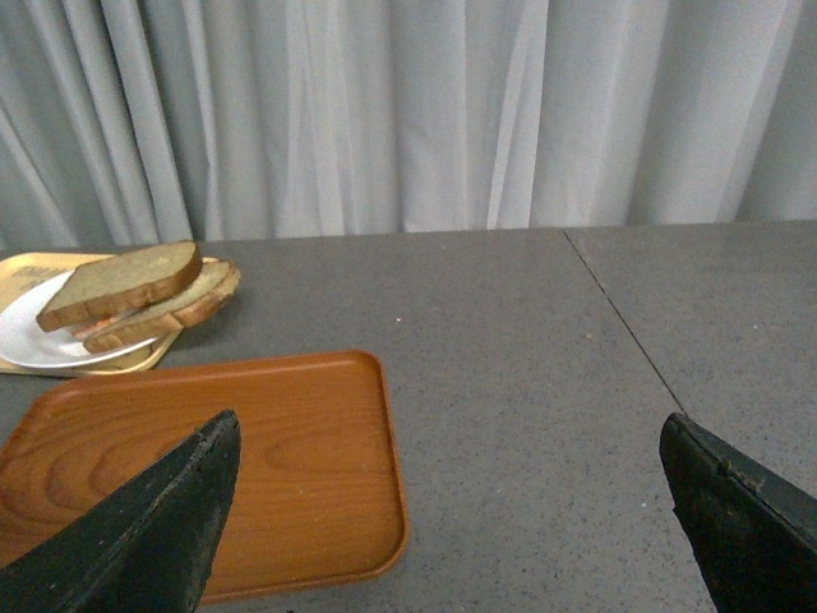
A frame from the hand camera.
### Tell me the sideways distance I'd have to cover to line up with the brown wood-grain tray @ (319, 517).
69 millimetres left

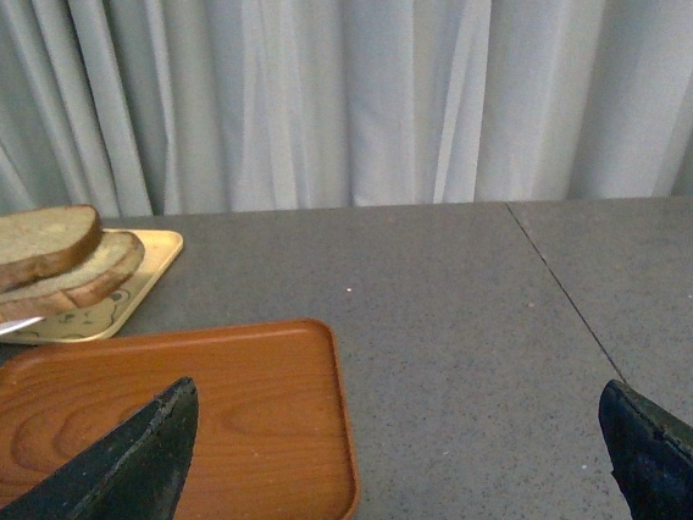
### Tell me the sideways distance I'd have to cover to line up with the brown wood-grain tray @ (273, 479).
69 millimetres left

